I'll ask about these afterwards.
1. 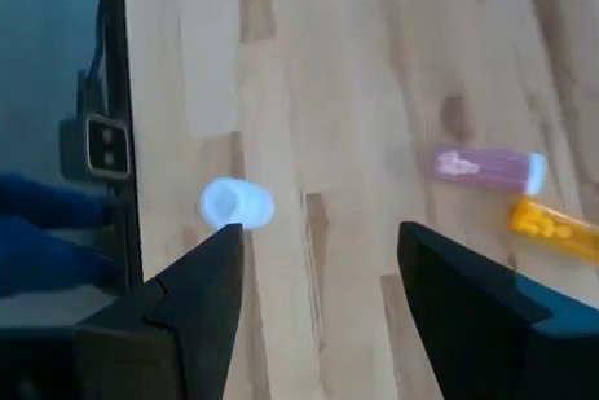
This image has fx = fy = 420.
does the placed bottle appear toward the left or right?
right

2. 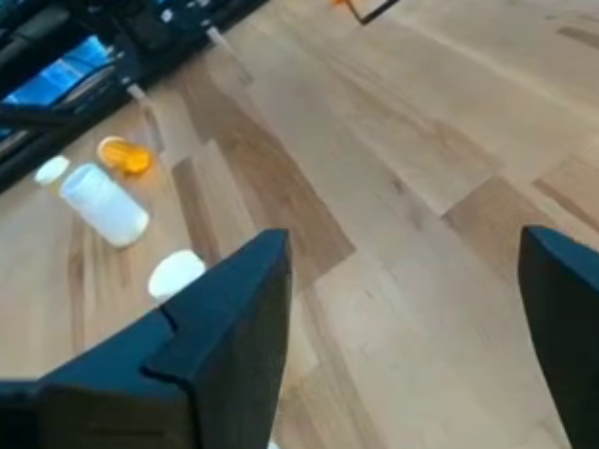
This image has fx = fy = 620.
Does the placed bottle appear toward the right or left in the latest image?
left

